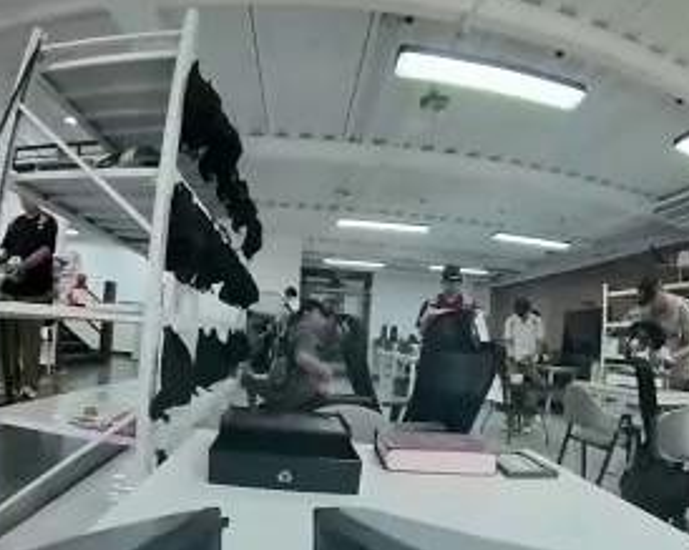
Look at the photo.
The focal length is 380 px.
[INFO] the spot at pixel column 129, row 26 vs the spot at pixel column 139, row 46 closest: the spot at pixel column 139, row 46
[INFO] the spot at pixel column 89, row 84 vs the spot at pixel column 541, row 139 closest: the spot at pixel column 89, row 84
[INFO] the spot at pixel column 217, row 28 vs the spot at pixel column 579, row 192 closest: the spot at pixel column 217, row 28
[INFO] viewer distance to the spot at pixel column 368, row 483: 0.6 meters
